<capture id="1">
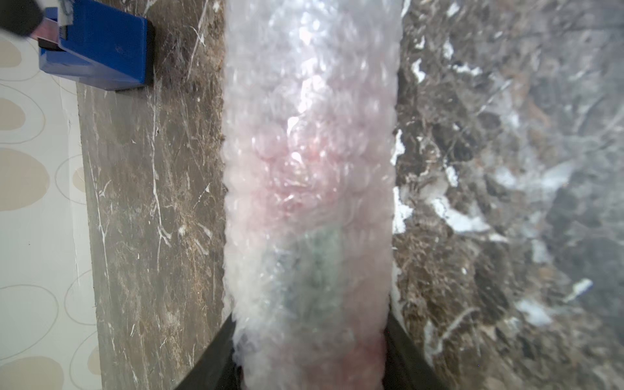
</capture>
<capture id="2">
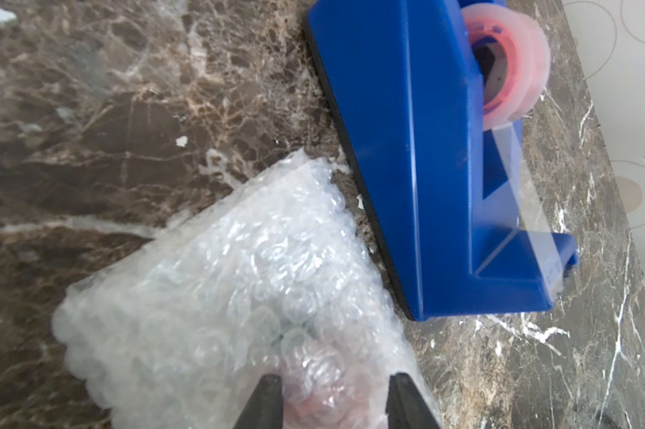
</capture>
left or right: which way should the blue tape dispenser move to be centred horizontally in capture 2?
Left.
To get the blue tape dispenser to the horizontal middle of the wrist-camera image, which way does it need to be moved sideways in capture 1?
Right.
